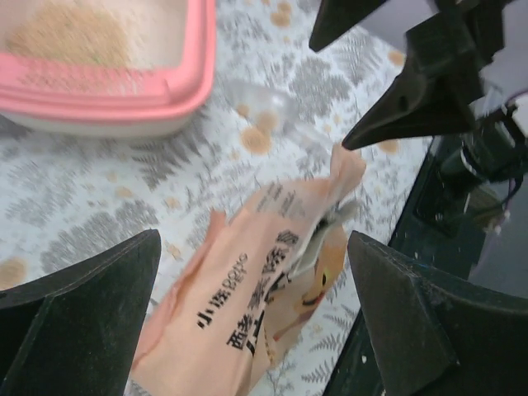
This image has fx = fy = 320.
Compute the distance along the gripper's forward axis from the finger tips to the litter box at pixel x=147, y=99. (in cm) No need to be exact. 23 centimetres.
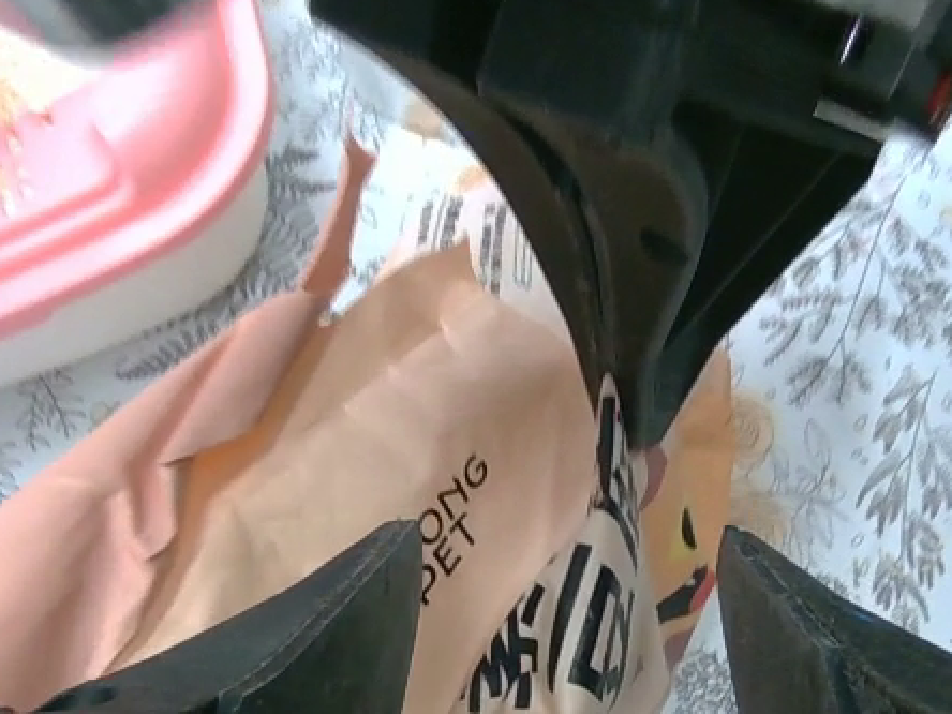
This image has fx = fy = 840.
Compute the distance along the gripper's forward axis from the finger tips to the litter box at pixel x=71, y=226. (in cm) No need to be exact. 13 centimetres.
